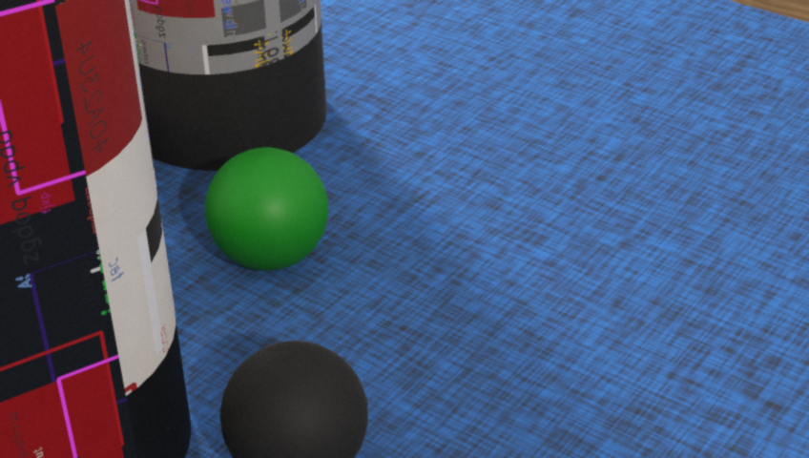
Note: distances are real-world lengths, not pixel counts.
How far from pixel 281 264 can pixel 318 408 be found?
9.7 cm

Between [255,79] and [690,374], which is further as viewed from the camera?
[255,79]

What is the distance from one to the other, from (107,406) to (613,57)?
0.366 meters

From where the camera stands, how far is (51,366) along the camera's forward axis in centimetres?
24.7

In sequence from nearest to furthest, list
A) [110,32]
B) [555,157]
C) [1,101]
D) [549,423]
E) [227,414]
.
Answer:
[1,101], [110,32], [227,414], [549,423], [555,157]

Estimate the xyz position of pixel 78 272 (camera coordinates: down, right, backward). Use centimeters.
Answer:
(0.7, -5.4, -24.0)

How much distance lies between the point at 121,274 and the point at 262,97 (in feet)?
0.562

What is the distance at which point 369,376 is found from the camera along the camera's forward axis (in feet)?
1.410

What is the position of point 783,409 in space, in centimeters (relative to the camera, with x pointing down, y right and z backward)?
(5.2, 10.9, -41.5)

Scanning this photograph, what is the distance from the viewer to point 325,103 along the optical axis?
548 millimetres

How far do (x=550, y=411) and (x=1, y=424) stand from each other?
7.99 inches

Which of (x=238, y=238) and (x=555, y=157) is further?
(x=555, y=157)

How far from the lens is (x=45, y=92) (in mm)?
220

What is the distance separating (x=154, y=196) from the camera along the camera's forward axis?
360mm

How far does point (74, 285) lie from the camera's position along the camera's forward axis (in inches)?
9.49

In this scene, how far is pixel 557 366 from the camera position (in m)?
0.432

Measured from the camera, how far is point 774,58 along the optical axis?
579mm
